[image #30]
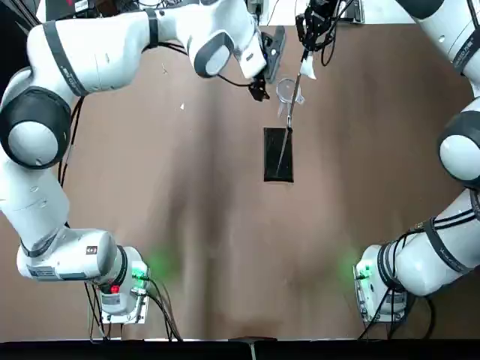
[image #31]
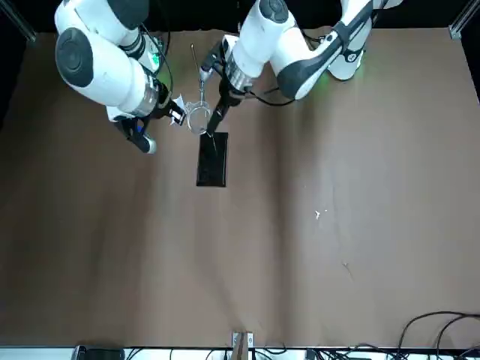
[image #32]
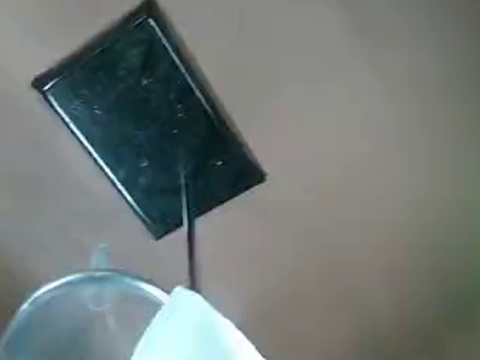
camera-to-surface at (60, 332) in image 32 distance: 9.0 inches.
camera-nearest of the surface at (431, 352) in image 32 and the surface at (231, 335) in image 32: The surface at (231, 335) in image 32.
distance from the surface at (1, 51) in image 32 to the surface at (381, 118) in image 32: 14.3 inches.
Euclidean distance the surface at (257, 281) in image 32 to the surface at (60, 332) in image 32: 16.5 inches.
